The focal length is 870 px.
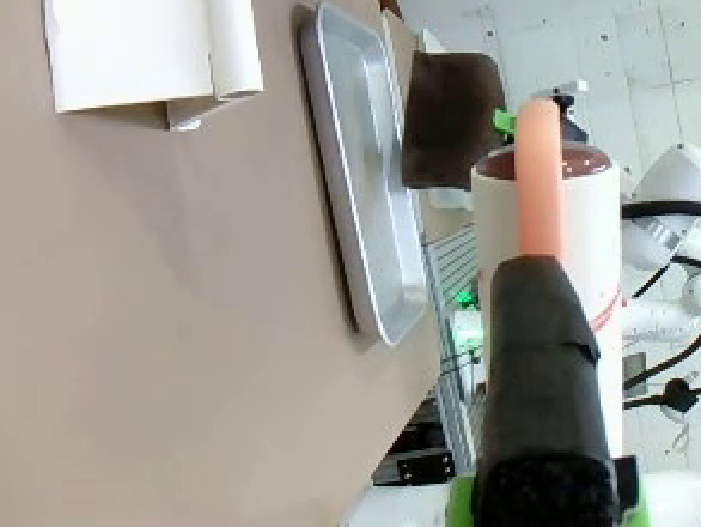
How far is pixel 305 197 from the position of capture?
0.784m

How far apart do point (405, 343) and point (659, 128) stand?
295.2 cm

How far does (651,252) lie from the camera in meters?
1.111

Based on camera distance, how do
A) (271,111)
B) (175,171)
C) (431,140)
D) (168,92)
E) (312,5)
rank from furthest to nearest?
(431,140)
(312,5)
(271,111)
(175,171)
(168,92)

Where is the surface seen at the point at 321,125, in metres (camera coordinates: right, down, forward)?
(-0.029, -0.132, 0.831)

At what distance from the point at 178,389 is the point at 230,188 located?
17.8cm

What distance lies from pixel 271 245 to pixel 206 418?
195 millimetres

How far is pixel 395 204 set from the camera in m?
1.105

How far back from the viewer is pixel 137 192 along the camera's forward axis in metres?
0.496

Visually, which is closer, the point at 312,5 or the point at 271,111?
the point at 271,111

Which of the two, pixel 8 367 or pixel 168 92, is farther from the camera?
pixel 168 92

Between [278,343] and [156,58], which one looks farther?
[278,343]

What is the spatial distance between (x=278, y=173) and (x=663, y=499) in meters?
0.639

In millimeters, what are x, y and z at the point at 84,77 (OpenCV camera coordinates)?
(-137, -93, 425)

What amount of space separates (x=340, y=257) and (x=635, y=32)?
10.420 ft

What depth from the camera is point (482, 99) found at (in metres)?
0.982

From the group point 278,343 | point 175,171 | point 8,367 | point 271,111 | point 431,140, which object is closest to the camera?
point 8,367

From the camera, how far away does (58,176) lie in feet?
1.374

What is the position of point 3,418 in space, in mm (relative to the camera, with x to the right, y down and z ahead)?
(-149, 65, 348)

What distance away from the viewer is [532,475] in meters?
0.111

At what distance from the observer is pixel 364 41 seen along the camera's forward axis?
1052 mm

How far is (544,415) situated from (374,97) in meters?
0.995

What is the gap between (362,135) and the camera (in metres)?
1.016
